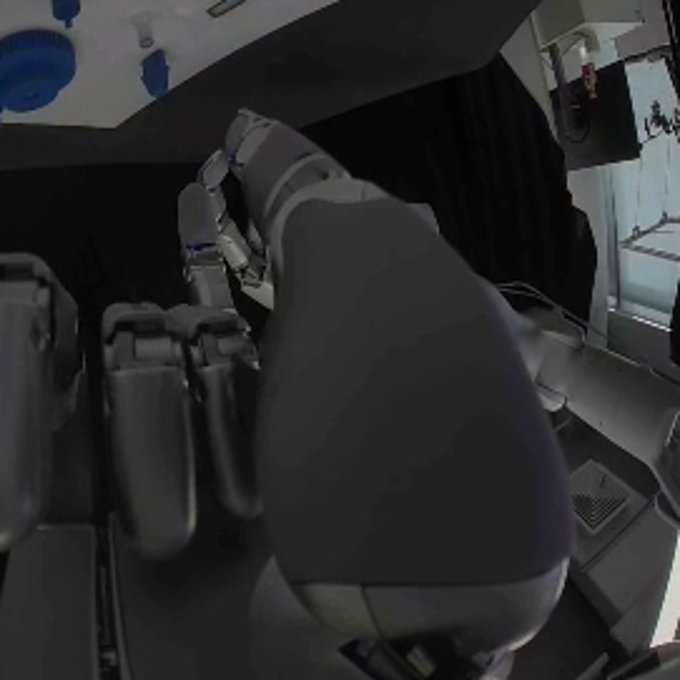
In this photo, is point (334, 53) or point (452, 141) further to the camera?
point (452, 141)

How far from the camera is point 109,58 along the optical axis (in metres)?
0.159

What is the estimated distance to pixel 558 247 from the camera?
4.467ft

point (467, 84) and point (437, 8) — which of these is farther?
point (467, 84)

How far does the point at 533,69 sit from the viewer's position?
1.276 m

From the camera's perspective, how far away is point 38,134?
0.199 metres

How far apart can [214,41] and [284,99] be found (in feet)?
0.758

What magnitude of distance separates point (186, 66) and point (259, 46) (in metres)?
0.067

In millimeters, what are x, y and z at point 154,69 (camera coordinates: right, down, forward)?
(-131, -155, 183)

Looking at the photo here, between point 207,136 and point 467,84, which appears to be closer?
point 207,136

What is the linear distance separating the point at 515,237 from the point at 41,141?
60.43 inches

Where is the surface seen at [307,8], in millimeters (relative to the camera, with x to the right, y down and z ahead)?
(-17, -200, 203)

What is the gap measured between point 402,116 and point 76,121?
1.138 meters

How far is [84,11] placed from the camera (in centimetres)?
10.5

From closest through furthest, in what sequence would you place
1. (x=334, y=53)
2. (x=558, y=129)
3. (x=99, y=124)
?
1. (x=99, y=124)
2. (x=334, y=53)
3. (x=558, y=129)

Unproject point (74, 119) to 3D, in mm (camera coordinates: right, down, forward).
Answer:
(-236, -154, 210)

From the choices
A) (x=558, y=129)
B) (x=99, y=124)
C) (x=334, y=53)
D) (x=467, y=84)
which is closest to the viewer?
(x=99, y=124)

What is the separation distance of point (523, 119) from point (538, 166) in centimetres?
17.7

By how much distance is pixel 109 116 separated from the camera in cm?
24.2

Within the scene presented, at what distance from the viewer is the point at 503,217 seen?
1303 millimetres

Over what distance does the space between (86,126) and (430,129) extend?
1.196 metres

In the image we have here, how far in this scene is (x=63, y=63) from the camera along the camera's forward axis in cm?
12.2

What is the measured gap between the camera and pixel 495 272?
1337 mm
